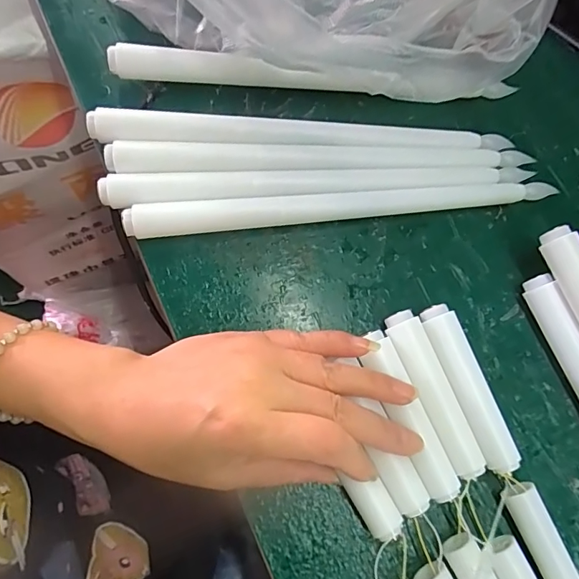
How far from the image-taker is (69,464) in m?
0.382

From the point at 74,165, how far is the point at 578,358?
603 millimetres

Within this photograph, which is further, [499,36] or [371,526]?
[499,36]

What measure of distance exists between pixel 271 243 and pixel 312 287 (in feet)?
0.118

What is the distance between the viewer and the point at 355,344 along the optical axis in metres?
0.226

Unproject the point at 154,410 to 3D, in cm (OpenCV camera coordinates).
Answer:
(-6.1, 5.5, 20.7)

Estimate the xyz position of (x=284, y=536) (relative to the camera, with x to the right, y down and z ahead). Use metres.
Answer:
(-0.002, 0.123, 0.228)

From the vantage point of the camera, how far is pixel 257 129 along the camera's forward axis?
0.272m

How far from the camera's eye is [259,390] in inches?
7.83

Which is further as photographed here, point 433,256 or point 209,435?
point 433,256

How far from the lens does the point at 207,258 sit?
26.6 cm

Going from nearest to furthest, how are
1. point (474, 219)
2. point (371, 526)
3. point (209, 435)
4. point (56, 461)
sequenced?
point (209, 435) → point (371, 526) → point (474, 219) → point (56, 461)

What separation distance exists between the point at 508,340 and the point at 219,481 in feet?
0.571

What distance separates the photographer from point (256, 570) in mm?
414

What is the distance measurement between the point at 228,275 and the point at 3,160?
0.406 metres

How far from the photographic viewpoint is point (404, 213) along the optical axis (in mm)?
273

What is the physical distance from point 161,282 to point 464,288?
17.5 centimetres

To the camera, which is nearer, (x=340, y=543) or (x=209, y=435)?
(x=209, y=435)

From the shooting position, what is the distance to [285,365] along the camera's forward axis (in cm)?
21.4

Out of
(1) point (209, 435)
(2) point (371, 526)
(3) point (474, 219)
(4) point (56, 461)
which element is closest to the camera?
(1) point (209, 435)

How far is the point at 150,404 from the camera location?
0.209 metres

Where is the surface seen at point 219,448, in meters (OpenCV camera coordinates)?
(-0.029, 0.067, 0.192)
